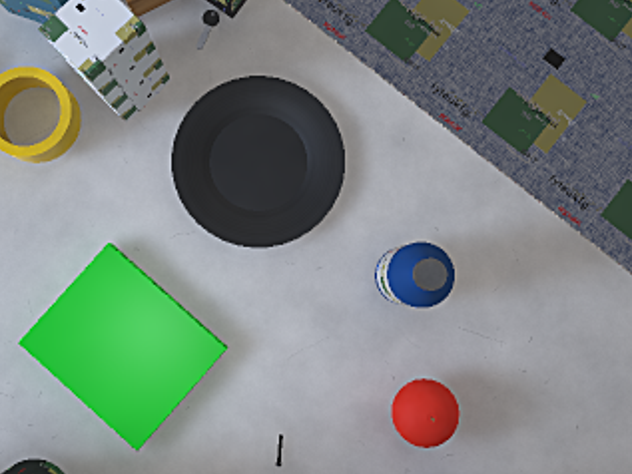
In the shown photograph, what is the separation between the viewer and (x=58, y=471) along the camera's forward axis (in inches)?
34.06

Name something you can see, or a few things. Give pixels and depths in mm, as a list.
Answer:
- plate [258, 162]: 906 mm

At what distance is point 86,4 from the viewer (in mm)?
700

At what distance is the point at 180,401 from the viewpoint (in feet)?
2.849

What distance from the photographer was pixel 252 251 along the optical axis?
904 mm

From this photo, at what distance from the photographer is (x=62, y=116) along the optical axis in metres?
0.852

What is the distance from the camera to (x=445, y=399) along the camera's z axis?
85.0cm

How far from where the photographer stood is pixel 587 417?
916mm

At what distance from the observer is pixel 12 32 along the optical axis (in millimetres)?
901
